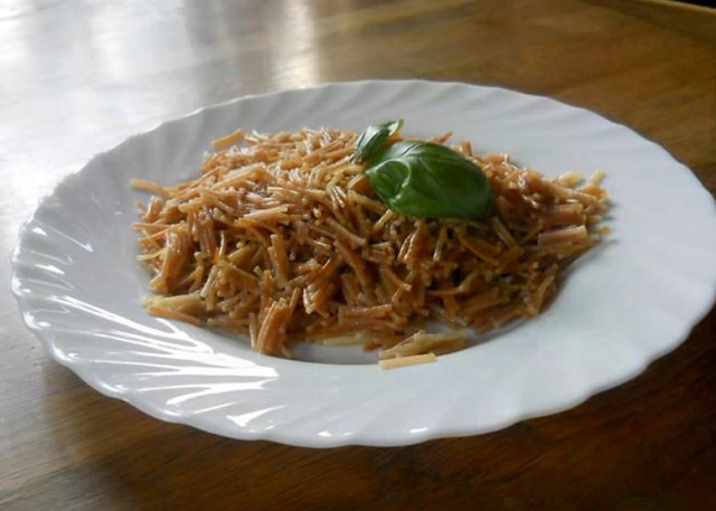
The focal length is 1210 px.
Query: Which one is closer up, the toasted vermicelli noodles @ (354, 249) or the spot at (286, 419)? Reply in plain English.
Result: For the toasted vermicelli noodles @ (354, 249) versus the spot at (286, 419), closer to the camera is the spot at (286, 419).
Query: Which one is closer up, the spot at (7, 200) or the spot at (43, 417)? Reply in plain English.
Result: For the spot at (7, 200) versus the spot at (43, 417), closer to the camera is the spot at (43, 417).
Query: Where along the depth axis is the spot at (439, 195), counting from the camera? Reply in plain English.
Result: The distance from the camera to the spot at (439, 195) is 39.2 cm.
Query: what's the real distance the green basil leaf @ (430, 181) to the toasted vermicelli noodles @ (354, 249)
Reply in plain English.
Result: The segment joining the green basil leaf @ (430, 181) and the toasted vermicelli noodles @ (354, 249) has a length of 3.6 cm.
